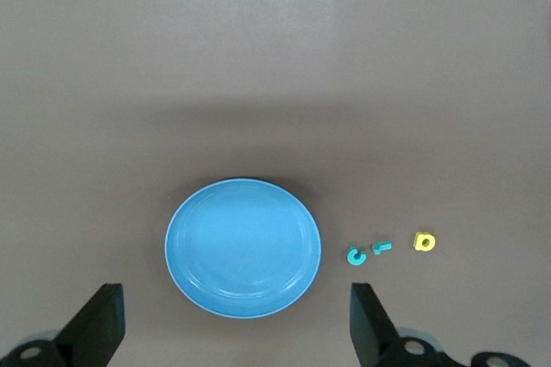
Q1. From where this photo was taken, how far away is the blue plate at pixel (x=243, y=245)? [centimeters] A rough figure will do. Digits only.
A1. 51

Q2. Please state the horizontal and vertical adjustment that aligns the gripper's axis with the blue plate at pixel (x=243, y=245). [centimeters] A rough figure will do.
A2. left 2 / down 10

